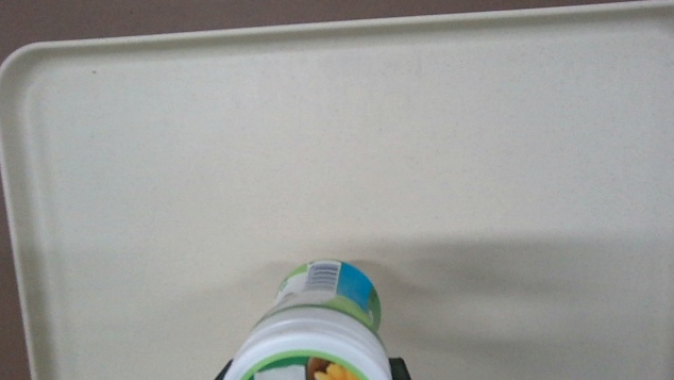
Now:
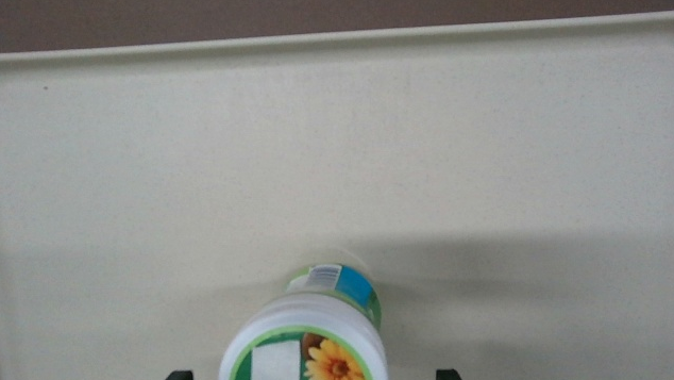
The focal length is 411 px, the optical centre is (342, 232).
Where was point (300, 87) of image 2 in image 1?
[322, 70]
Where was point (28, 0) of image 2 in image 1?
out of view
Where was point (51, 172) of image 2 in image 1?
[98, 148]
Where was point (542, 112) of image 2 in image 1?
[541, 92]
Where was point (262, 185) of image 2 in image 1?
[287, 159]
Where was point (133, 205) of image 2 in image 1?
[171, 178]
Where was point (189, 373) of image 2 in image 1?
on the gripper
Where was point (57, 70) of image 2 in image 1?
[104, 56]
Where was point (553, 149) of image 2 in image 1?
[550, 126]
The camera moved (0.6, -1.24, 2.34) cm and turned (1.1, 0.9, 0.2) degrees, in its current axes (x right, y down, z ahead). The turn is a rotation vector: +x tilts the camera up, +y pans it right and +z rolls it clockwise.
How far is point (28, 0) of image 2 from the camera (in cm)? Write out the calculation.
Same point in image 1: out of view, so can't triangulate
Depth by eye ≈ 20.1 cm
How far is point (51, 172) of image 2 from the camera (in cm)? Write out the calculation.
Same point in image 1: (98, 148)
Lens distortion: small
With the camera's turn undone = (98, 148) rotated by (-1.1, -0.9, -0.2) degrees = (90, 156)
Shift in x = 90 - 51 = 39 px
Pixels from centre = 90 - 342 = -252 px
Depth = (focal length · move right - pixels from centre · move ahead) / shift = (411 · 0.6 - (-252) · 2.34) / 39 = (246.6 - (-589.68)) / 39 = 836.28 / 39 = 21.4 cm
